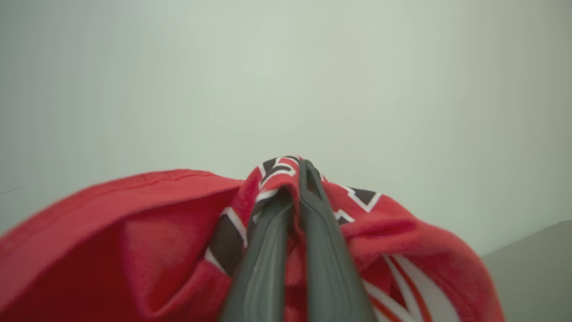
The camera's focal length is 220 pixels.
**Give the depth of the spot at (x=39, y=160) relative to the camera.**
The depth is 508 millimetres.

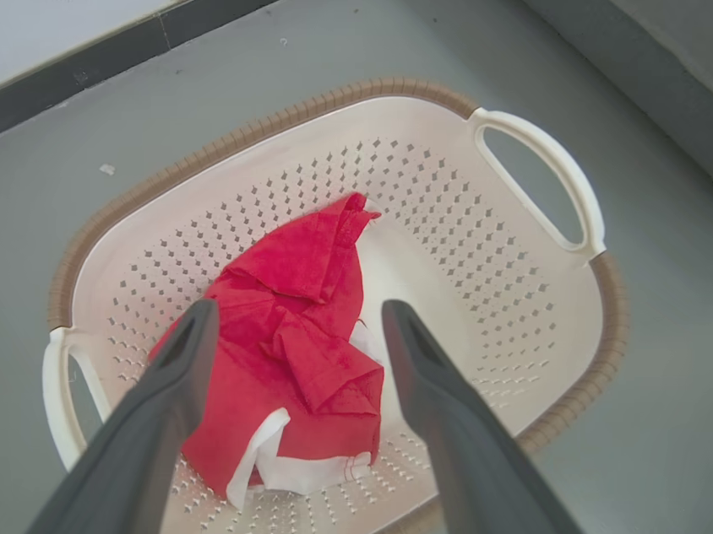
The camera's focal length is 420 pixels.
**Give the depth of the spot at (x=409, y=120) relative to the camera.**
The depth is 288 millimetres.

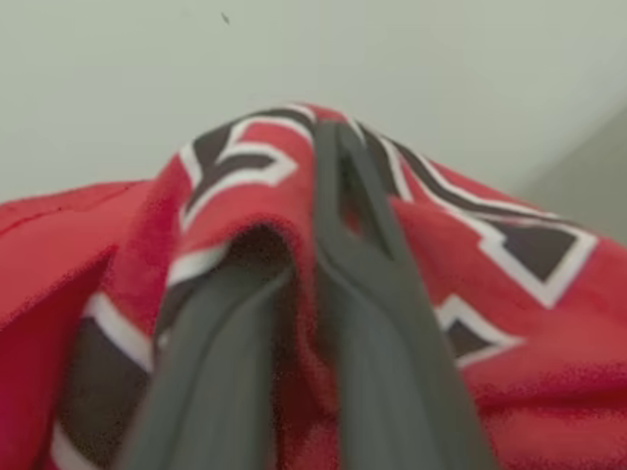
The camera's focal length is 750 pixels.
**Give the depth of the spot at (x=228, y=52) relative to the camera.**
The depth is 498 millimetres.

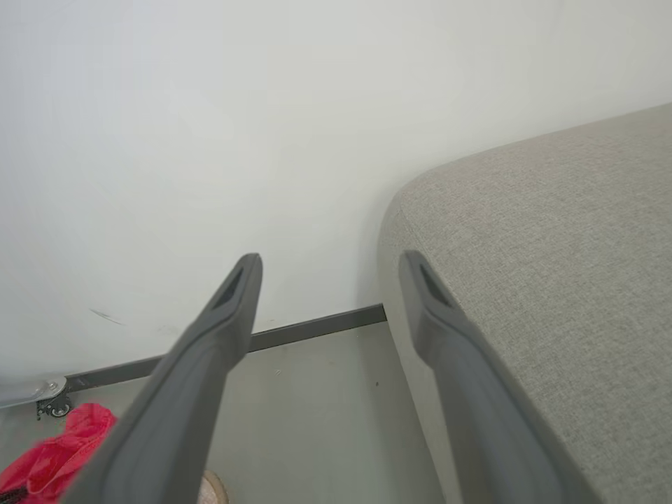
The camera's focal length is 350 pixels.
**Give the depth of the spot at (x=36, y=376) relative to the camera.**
The depth is 650 millimetres.

